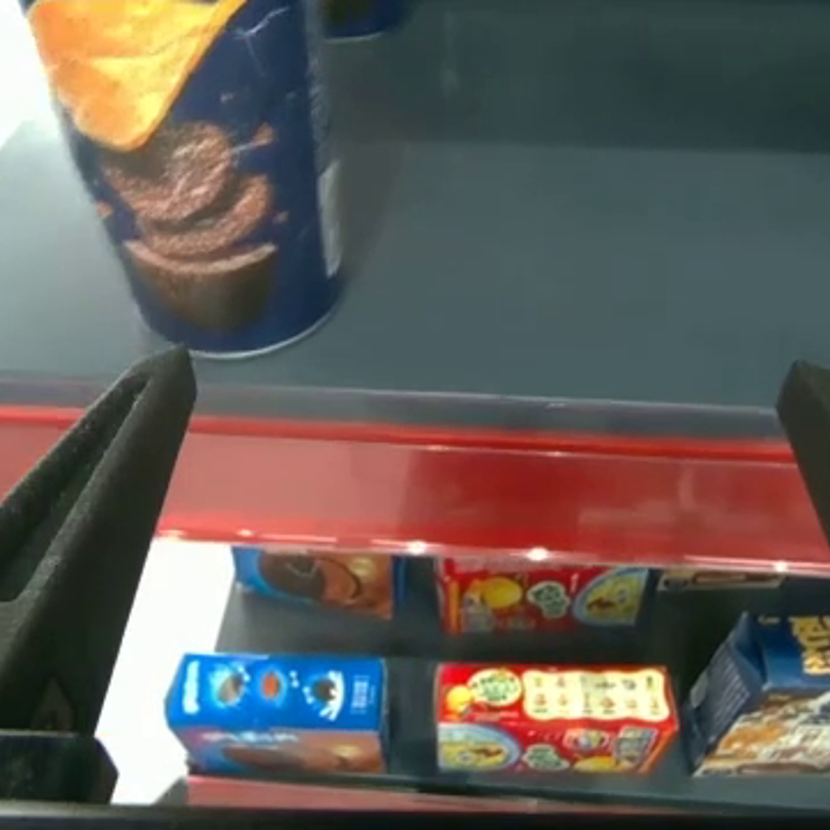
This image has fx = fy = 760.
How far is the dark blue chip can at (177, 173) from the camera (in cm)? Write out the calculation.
True span ≈ 5.7 cm
Opposite edges: (86, 182), (318, 161)
Apparent span = √((318 - 86)² + (182 - 161)²) = 233 px
Depth = focal length · true span / apparent span = 760 · 5.7 / 233 = 18.6 cm
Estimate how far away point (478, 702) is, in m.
0.465
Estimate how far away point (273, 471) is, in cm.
21.0
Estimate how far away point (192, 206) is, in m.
0.180
